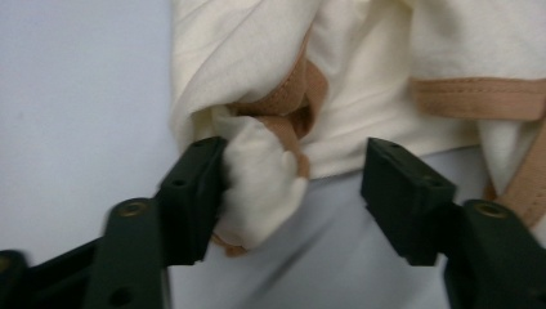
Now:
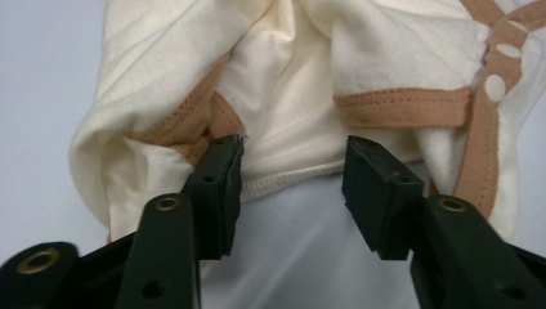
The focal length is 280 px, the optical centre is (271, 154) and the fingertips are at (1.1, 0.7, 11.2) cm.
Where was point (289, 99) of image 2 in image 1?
[361, 64]
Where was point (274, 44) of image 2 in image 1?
[353, 4]
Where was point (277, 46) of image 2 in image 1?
[355, 7]
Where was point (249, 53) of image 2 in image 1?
[328, 13]
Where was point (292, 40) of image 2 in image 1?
[369, 2]
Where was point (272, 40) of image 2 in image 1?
[350, 0]
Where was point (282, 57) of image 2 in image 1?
[359, 18]
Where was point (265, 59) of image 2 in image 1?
[344, 20]
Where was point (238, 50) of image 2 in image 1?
[319, 10]
